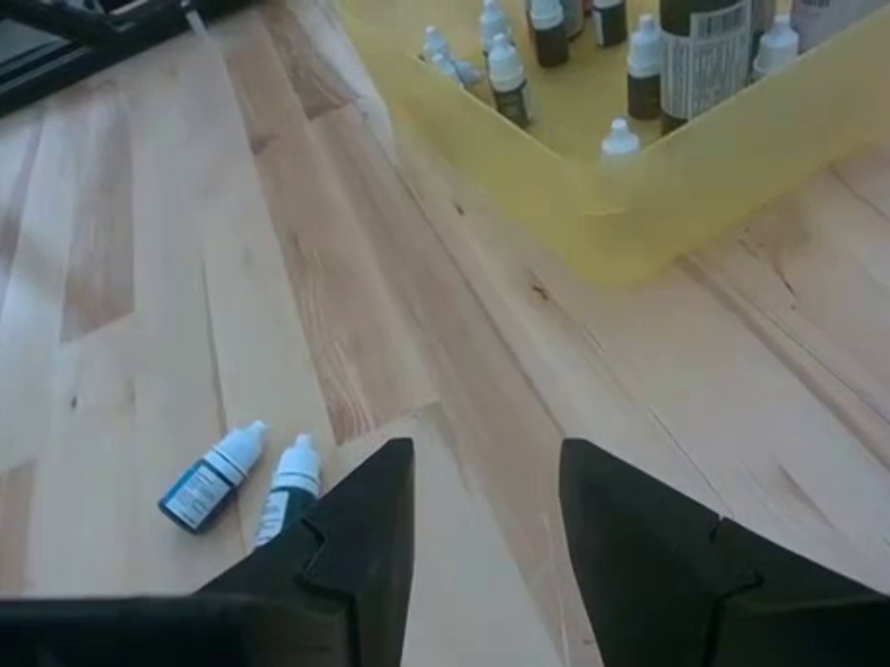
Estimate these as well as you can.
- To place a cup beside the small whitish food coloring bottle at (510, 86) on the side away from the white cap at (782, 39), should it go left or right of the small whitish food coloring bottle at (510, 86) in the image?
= left
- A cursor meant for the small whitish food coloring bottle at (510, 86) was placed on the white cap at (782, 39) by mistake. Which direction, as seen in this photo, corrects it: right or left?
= left
